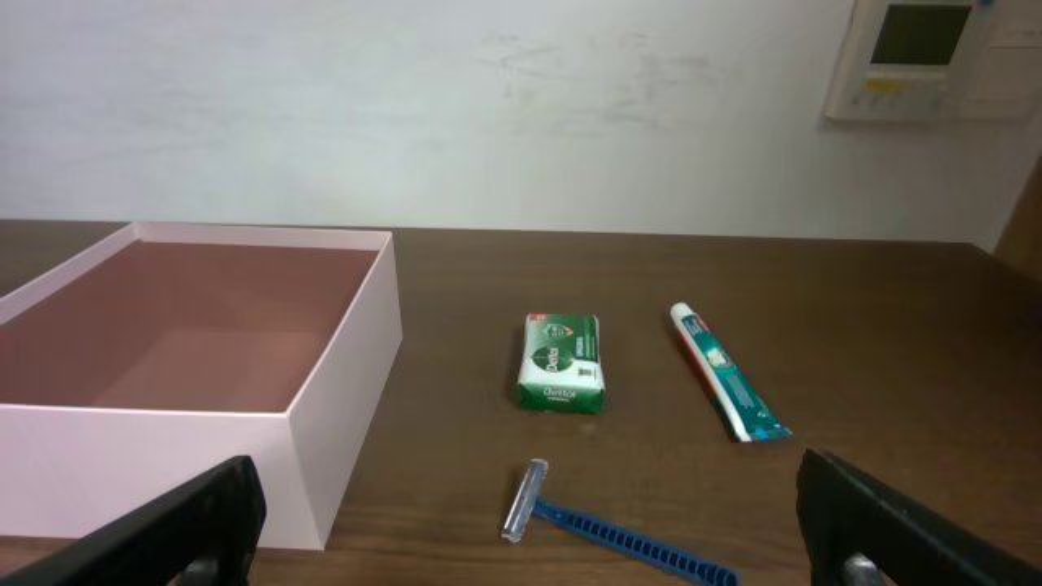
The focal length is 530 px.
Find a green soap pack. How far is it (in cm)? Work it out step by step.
Location: (562, 376)
Opposite edges: (523, 363), (599, 363)
Span in pixels = 599 - 523 = 76 px
Actual span ~ 5.2 cm
Depth = focal length * actual span / span in pixels = 530 * 5.2 / 76 = 36.3 cm
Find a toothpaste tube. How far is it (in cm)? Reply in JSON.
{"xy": [754, 424], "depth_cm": 33.6}
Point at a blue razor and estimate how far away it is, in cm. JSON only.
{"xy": [606, 534], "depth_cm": 27.0}
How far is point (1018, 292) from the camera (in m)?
0.527
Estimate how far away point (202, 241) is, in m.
0.387
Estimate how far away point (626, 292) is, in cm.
50.5
